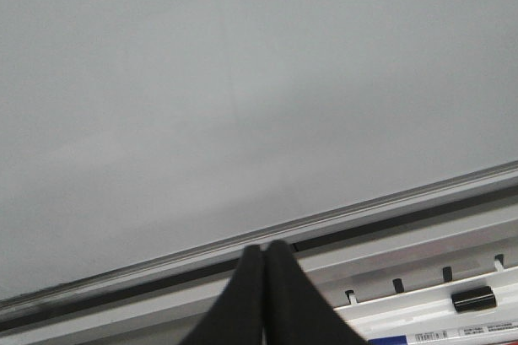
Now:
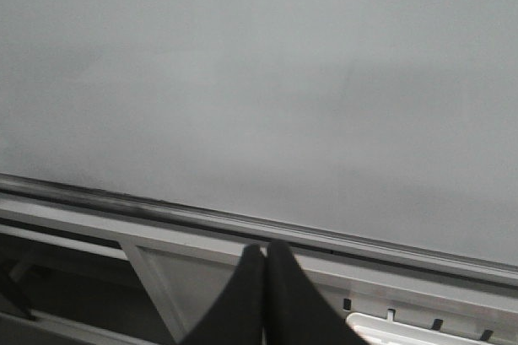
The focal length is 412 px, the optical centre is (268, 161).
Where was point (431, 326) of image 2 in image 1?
[395, 291]
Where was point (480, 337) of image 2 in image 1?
[443, 279]
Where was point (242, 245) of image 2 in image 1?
[173, 294]
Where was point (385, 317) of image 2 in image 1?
[349, 302]
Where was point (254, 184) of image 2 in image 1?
[143, 221]
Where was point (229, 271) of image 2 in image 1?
[178, 329]
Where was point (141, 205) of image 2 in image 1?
[43, 299]
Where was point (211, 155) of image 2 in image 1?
[80, 210]
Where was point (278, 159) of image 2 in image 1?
[151, 183]
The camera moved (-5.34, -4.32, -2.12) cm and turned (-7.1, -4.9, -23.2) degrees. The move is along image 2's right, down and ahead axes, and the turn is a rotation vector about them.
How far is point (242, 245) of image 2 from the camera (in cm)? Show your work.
Same point in image 1: (173, 294)
Lens distortion: small
With the camera's turn undone = (173, 294) rotated by (7.1, 4.9, 23.2) degrees = (178, 200)
Parallax in x = 178 - 242 = -64 px
Pixels from centre = 178 - 268 = -90 px
Depth = (focal length * move right - pixels from centre * move ahead) / parallax = (412 * (-5.34) - (-90) * (-2.12)) / (-64) = (-2200.08 - 190.8) / (-64) = -2390.88 / (-64) = 37.4 cm
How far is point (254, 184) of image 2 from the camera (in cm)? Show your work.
Same point in image 1: (143, 221)
Lens distortion: small
With the camera's turn undone = (143, 221) rotated by (7.1, 4.9, 23.2) degrees = (177, 125)
Parallax in x = 177 - 254 = -77 px
Pixels from centre = 177 - 268 = -91 px
Depth = (focal length * move right - pixels from centre * move ahead) / parallax = (412 * (-5.34) - (-91) * (-2.12)) / (-77) = (-2200.08 - 192.92) / (-77) = -2393 / (-77) = 31.1 cm
